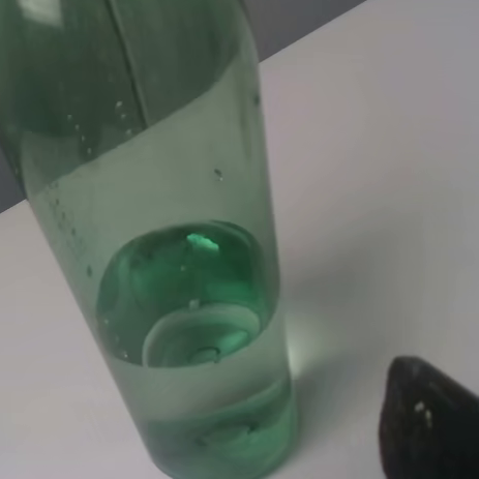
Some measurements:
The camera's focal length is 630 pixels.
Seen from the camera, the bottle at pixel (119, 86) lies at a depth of 12cm.
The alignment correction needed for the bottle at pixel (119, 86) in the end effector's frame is 1cm left and 5cm up.
